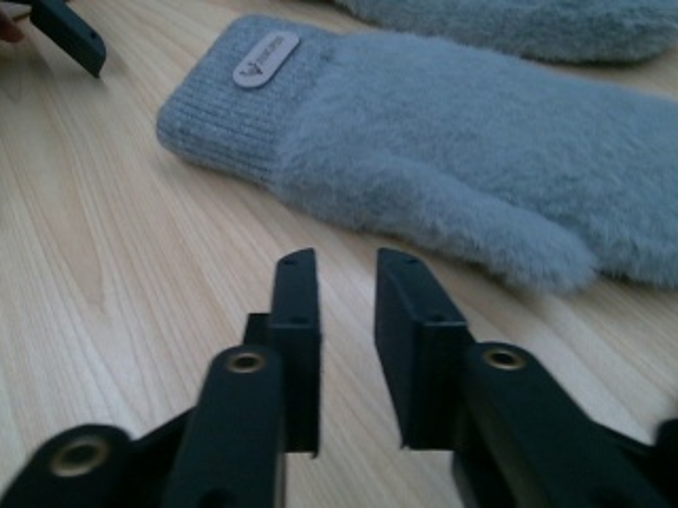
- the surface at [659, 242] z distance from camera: 6.1 in
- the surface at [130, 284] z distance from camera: 6.8 in
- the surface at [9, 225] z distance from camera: 7.4 in
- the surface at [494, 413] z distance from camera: 2.5 in
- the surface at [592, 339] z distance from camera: 6.3 in
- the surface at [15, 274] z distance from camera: 6.9 in
